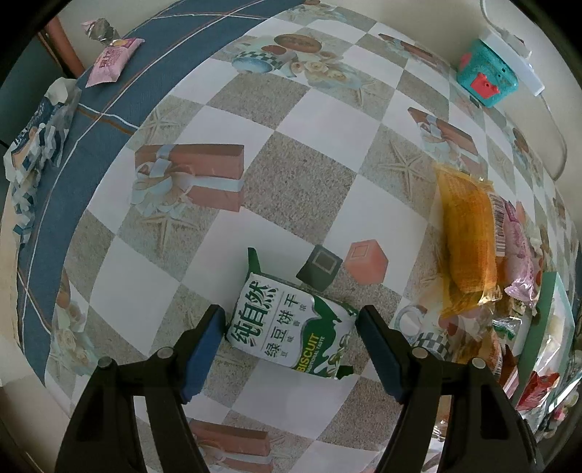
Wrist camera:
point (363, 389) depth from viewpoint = 12.7 centimetres
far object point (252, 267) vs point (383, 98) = point (383, 98)
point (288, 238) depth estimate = 13.7 centimetres
